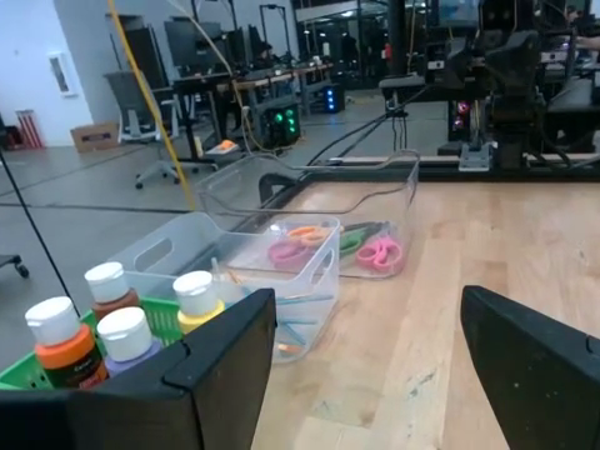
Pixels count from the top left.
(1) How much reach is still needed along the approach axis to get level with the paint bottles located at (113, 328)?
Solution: The forward offset of the paint bottles located at (113, 328) from the gripper's fingertips along the gripper's axis is 108mm.
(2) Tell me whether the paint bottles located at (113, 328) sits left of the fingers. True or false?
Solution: true
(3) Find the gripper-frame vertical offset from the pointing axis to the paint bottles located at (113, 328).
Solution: In the wrist view, the vertical jog that puts the tool tip in line with the paint bottles located at (113, 328) is 82mm down.
